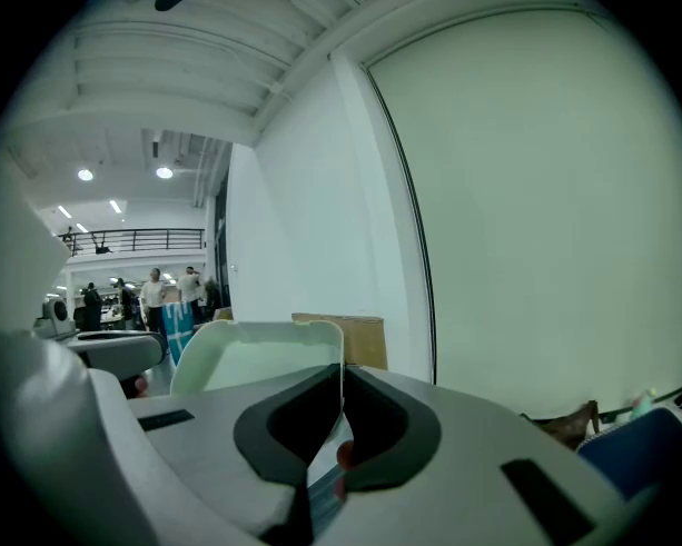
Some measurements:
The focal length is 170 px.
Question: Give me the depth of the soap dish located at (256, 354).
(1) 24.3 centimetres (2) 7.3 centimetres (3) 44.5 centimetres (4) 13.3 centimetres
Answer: 4

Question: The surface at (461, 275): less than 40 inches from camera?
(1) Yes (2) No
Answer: 1

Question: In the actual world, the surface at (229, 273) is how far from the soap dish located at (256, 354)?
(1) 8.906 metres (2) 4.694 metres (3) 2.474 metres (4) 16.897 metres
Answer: 3

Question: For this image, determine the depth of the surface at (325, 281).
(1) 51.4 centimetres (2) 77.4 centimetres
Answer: 2

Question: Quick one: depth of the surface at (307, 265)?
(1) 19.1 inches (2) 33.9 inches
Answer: 2

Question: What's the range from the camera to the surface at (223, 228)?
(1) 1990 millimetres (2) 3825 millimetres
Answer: 2

